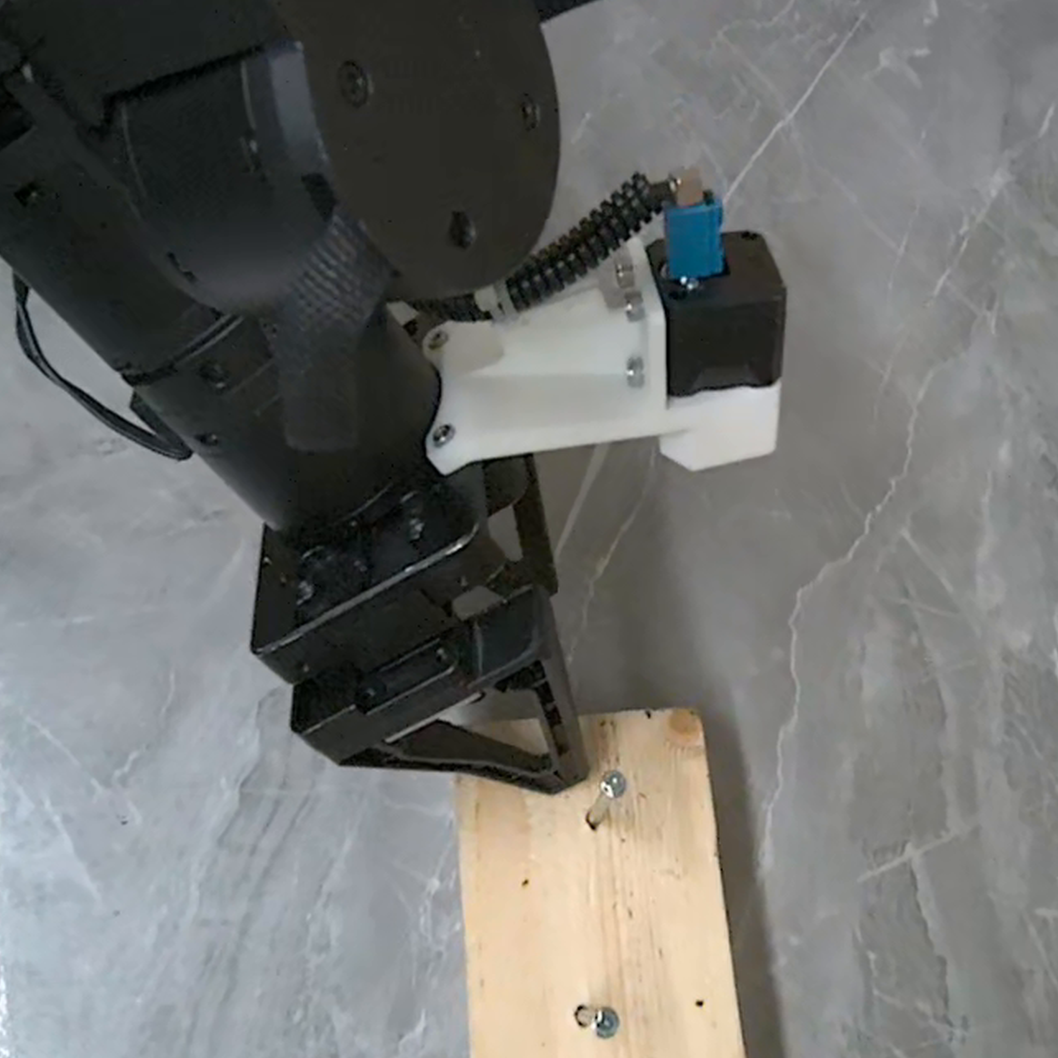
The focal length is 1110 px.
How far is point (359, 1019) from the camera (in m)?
0.343
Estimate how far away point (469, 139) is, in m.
0.189
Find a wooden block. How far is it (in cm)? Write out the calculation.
Pixel: (589, 904)
Edge pixels: (470, 1018), (733, 986)
Span in the image = √((733 − 470)² + (1018 − 986)²) = 265 px
Actual span ≈ 7.6 cm
Depth = focal length × actual span / span in the image = 1110 × 7.6 / 265 = 31.8 cm
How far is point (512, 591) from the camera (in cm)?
28.4
